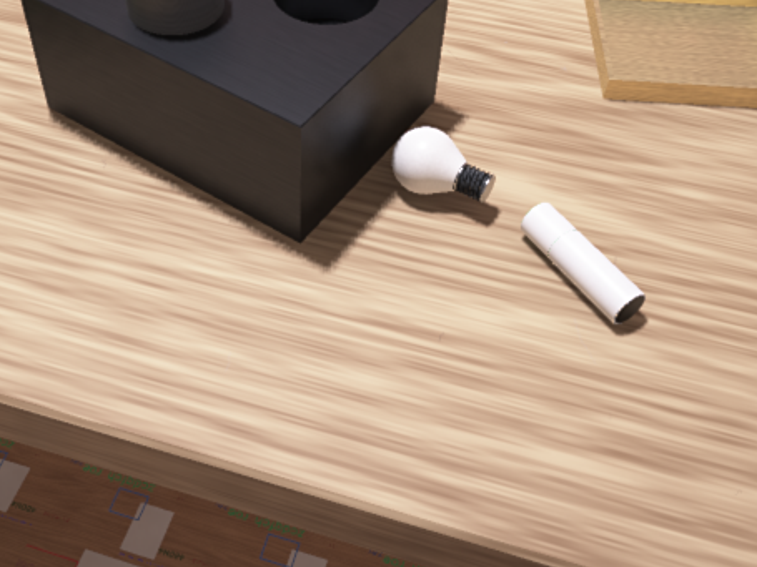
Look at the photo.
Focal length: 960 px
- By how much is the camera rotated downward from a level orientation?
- 51°
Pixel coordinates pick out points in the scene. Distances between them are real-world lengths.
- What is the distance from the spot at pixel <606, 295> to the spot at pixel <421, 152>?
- 83 mm
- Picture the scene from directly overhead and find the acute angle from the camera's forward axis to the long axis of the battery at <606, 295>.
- 38°
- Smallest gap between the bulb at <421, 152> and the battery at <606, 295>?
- 16 mm
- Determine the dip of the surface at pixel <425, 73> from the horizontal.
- 90°
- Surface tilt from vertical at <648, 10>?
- 90°
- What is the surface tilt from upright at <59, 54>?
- 0°
